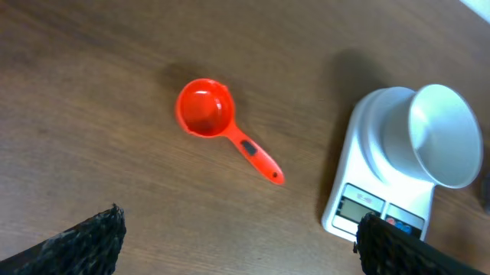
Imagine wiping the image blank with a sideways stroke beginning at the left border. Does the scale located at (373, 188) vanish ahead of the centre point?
no
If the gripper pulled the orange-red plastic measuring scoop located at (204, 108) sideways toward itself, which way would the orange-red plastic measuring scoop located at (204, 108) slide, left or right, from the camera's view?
right
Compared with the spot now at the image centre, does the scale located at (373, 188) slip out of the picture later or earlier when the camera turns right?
later
